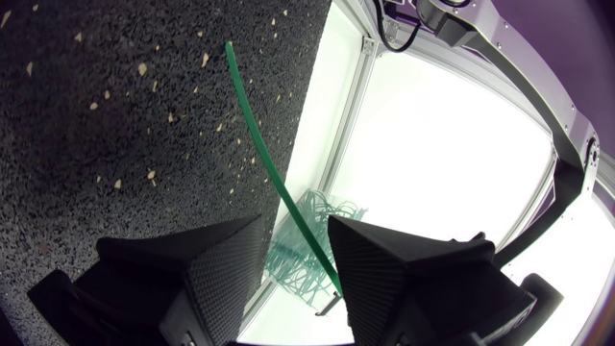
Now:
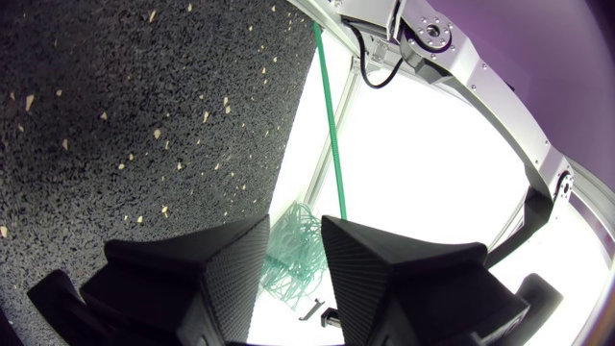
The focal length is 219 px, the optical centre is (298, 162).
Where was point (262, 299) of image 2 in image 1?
[276, 294]
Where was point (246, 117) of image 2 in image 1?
[254, 74]
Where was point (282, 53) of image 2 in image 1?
[293, 8]
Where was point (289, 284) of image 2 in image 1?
[305, 277]
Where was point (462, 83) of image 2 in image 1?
[487, 40]
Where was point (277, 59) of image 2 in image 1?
[287, 12]
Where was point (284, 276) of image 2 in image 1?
[299, 268]
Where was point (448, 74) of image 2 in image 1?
[472, 29]
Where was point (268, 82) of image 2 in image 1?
[278, 36]
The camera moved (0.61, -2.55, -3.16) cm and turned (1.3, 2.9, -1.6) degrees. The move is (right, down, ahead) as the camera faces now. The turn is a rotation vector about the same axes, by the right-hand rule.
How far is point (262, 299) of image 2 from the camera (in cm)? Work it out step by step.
In image 1: (276, 294)
Lens distortion: too large to triangulate
Estimated depth ≈ 59.7 cm
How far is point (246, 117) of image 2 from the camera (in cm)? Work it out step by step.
In image 1: (254, 74)
Lens distortion: too large to triangulate
Estimated depth ≈ 18.2 cm
